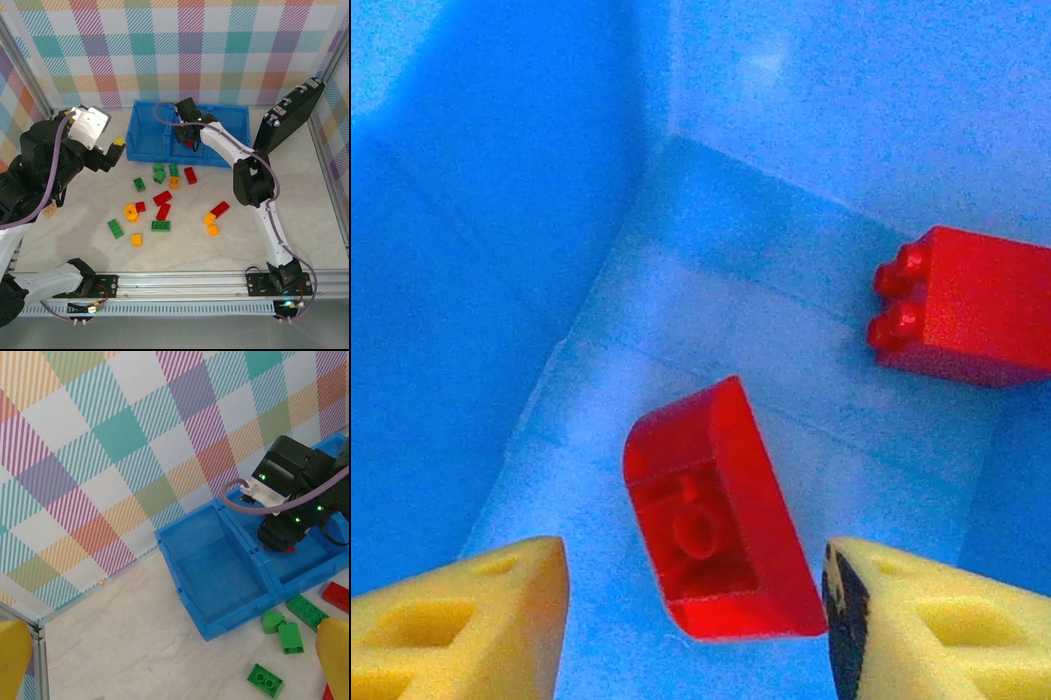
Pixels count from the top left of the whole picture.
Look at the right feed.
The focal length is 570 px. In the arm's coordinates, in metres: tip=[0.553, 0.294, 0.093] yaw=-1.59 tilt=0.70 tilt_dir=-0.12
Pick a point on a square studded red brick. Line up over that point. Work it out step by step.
Square studded red brick: at (984, 304)
Where the gripper would land: (687, 553)
Gap right in the picture ≈ 0.074 m
Gap up in the picture ≈ 0.055 m
Picture right, in the arm's axes = (cos(yaw), sin(yaw)) = (cos(-1.59), sin(-1.59)) = (-0.019, -1.000)
Picture up, in the arm's axes = (-sin(yaw), cos(yaw)) = (1.000, -0.019)
Move = gap right × picture right + gap up × picture up = 0.074 × (-0.019, -1.000) + 0.055 × (1.000, -0.019) = (0.054, -0.075) m
Goal = tip + move = (0.553, 0.294) + (0.054, -0.075) = (0.607, 0.219) m
Length of the move = √(0.054² + (-0.075)²) = 0.092 m
Lined up already (within 0.02 m)? 0.092 ≥ 0.02, so no
